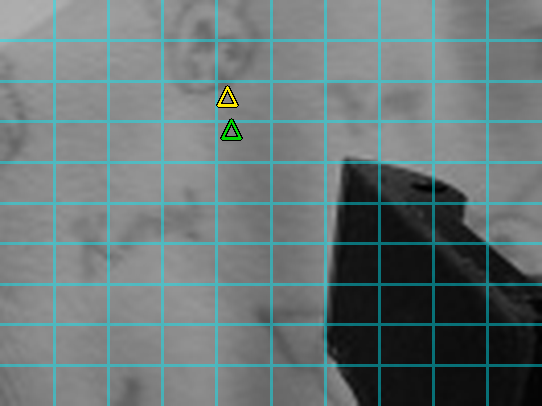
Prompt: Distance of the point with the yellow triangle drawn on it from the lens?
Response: 16.5 cm.

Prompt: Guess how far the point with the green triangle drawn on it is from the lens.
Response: That's 16.3 cm.

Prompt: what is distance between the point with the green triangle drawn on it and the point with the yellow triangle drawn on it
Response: 0.6 cm or so.

